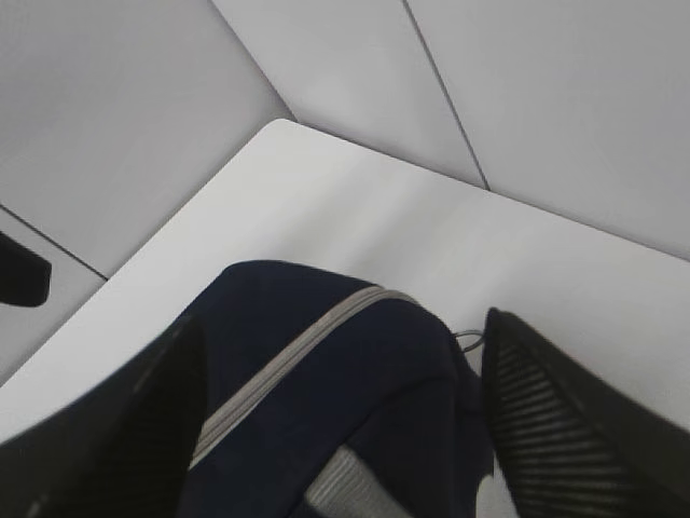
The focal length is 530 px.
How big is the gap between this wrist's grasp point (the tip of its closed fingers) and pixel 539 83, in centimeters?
28.2

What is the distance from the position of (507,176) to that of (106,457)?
43.1 cm

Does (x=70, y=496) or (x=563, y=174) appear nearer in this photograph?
(x=70, y=496)

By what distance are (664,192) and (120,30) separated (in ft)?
2.052

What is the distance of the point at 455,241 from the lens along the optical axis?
47.7 cm

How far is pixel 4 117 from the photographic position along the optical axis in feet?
2.039

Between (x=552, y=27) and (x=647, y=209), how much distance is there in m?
0.142

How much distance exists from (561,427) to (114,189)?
2.425 feet

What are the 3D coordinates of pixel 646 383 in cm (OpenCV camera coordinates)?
(18.1, 8.7, 32.4)

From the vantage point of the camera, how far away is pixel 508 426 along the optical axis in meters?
0.104

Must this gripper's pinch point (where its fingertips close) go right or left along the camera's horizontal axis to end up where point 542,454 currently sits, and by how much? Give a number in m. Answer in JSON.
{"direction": "right", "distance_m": 0.034}

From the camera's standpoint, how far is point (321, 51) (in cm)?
57.0

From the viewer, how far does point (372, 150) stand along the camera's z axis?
633mm

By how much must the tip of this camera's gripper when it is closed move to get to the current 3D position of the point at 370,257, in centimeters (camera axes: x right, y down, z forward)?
(2.3, -0.8, 39.9)

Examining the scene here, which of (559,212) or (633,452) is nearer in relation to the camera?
(633,452)

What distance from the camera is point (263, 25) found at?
64.7 centimetres

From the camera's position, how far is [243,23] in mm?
701

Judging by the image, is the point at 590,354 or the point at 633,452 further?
the point at 590,354

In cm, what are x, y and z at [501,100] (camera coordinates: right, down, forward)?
(11.2, -10.1, 38.6)

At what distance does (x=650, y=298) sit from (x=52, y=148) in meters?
0.664

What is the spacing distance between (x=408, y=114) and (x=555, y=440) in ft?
1.517

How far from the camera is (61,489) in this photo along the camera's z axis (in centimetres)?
6.1

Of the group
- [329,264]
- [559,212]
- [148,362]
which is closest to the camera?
[148,362]

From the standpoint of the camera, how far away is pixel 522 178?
0.444 metres

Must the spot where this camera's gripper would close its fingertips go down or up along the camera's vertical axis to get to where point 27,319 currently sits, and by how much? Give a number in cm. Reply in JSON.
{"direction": "down", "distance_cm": 8.3}

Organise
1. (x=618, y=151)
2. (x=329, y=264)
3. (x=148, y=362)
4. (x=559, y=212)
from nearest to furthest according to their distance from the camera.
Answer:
1. (x=148, y=362)
2. (x=618, y=151)
3. (x=559, y=212)
4. (x=329, y=264)

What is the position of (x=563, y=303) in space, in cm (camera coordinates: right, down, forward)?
(15.7, 4.7, 38.7)
